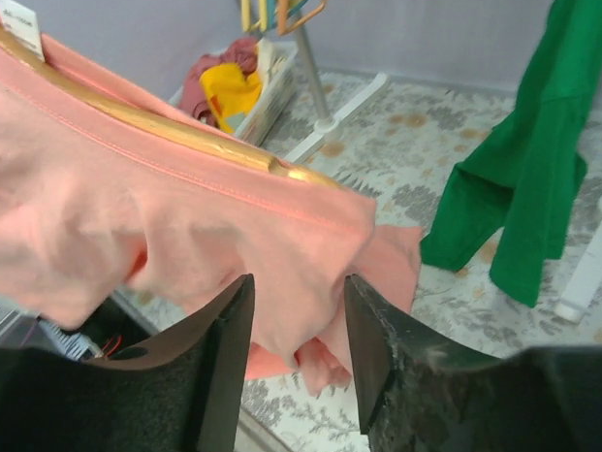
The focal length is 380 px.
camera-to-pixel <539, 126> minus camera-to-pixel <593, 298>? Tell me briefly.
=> My estimate is -213 millimeters.
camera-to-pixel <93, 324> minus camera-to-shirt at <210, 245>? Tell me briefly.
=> My estimate is 393 millimeters.
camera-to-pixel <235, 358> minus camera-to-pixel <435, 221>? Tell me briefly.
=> My estimate is -476 millimeters.
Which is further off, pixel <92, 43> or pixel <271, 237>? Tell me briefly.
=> That's pixel <92, 43>.
